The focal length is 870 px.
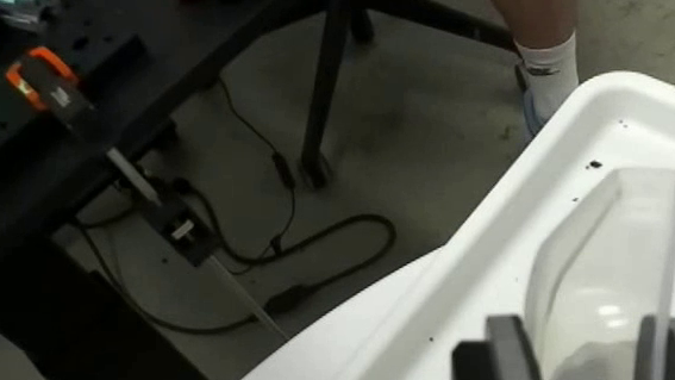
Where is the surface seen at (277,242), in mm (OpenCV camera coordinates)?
(-98, 89, 1472)

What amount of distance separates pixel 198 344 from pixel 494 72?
0.695m

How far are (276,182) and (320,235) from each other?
146 mm

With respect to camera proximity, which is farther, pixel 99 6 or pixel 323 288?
pixel 323 288

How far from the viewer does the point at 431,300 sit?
1.470 feet

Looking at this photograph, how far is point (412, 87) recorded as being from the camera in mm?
1589

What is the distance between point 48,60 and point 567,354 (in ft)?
1.340

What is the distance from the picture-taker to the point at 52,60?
50.6 cm

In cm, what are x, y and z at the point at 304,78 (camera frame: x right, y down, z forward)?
(-5.9, -20.6, 167.3)

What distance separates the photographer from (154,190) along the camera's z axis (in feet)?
1.657

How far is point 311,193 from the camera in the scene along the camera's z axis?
151.0 cm

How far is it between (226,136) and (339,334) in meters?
1.185

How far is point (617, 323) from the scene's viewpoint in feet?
0.542

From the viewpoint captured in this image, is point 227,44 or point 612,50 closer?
point 227,44

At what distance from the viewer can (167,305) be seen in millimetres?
1465

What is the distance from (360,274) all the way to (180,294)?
1.017 ft

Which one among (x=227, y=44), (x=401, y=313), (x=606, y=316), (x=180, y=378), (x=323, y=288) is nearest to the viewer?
(x=606, y=316)

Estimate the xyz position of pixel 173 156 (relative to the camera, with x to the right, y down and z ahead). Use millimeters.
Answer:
(-299, -58, 1660)

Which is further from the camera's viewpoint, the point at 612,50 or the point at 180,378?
the point at 612,50

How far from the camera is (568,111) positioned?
0.488 meters

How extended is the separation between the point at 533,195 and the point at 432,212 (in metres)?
0.940

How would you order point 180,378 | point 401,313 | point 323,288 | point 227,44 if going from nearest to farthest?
point 401,313, point 227,44, point 180,378, point 323,288

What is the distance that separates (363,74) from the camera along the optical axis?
5.388 ft
